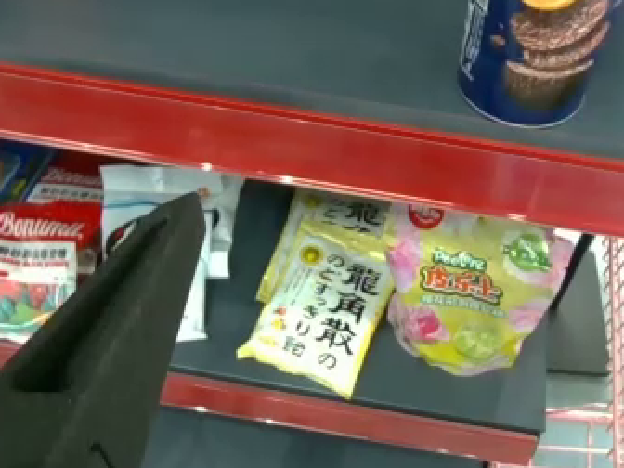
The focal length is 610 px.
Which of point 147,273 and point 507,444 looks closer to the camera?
point 147,273

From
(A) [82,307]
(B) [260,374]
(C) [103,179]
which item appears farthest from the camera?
(C) [103,179]

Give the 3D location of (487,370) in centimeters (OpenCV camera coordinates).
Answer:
(19.4, 15.3, 65.3)

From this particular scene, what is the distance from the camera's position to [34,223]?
2.453 ft

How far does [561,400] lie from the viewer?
1.141 meters

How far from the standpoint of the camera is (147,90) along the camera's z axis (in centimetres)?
32.1

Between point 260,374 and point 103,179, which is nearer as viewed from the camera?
point 260,374

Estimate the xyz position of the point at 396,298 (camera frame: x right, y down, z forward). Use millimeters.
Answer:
(91, 70, 642)

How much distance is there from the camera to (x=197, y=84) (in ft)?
1.036

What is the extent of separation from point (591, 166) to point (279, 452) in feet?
2.818

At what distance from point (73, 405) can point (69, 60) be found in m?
0.292

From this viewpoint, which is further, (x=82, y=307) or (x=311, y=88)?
(x=311, y=88)

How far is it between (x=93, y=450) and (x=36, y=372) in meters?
0.013

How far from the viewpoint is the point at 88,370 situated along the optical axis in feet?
0.274

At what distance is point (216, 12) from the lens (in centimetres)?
35.3

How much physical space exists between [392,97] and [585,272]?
3.557 feet

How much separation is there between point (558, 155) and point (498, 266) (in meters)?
0.273

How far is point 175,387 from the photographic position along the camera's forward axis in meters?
0.692

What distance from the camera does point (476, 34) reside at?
26.7cm

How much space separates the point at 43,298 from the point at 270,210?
10.77 inches

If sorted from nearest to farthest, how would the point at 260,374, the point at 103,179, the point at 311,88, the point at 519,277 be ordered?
the point at 311,88, the point at 519,277, the point at 260,374, the point at 103,179

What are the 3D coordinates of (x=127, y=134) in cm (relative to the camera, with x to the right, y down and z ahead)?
(-9.6, -5.2, 33.3)

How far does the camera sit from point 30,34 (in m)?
0.345
